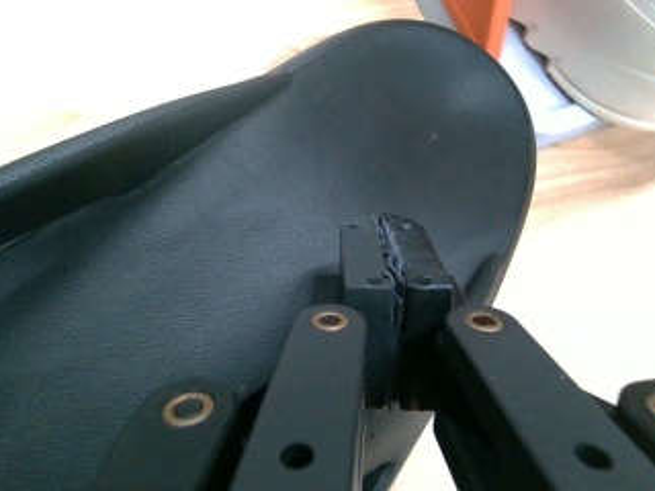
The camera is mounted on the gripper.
The point at x=115, y=140 is how far from the camera? No need to be exact. Don't use digits.
ninety-four millimetres
Is the point at x=576, y=328 less than 70 millimetres from the camera? Return a boolean.
false
What depth would a depth sensor at the camera report for the point at x=187, y=154? No need to be exact. Don't use digits.
one hundred ten millimetres
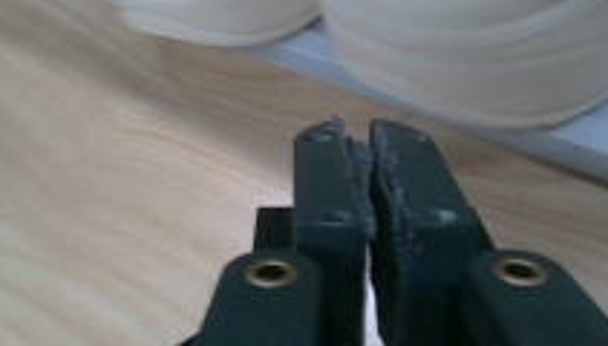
The point at x=522, y=73 is how far from the camera? No need to be exact. Don't use digits.
one hundred thirty-five millimetres
Is the point at x=177, y=197 less than 90 millimetres from the camera? Return a boolean.
false
What depth would a depth sensor at the camera report for the point at x=540, y=272? No need to be exact. Don't use digits.
seventy-two millimetres
